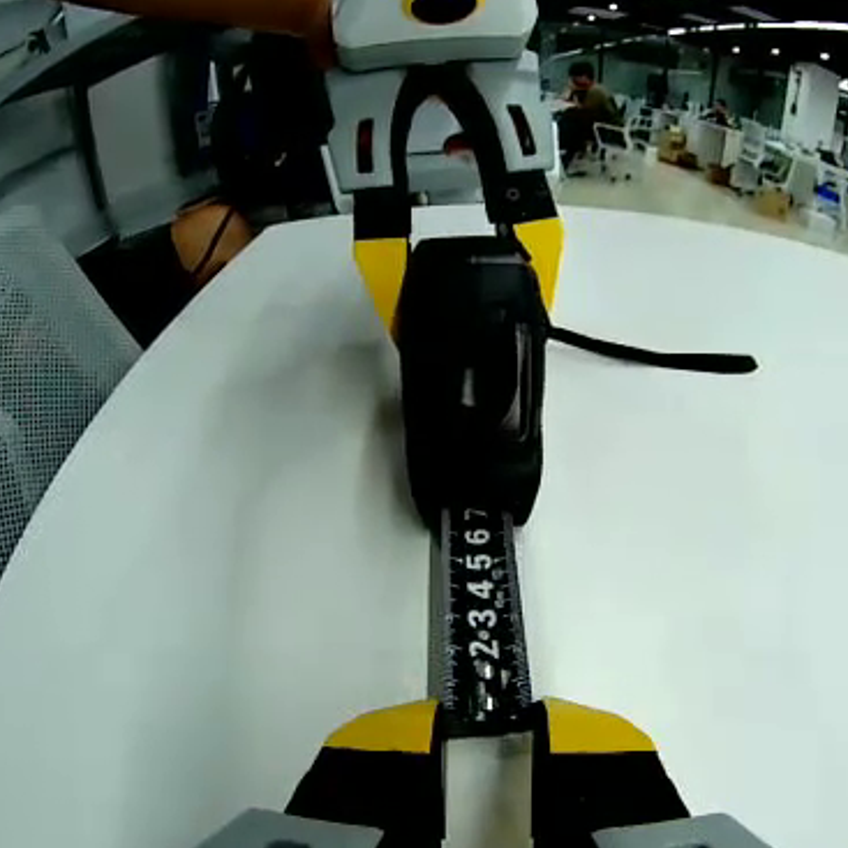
The thin black strap at 703,363 lies at roughly 10.3 in from the camera.
A grasp on the tape measure at 481,634 requires a jaw opening of about 0.9 in.
Seen from the camera, the tape measure at 481,634 lies at a depth of 5.2 in.
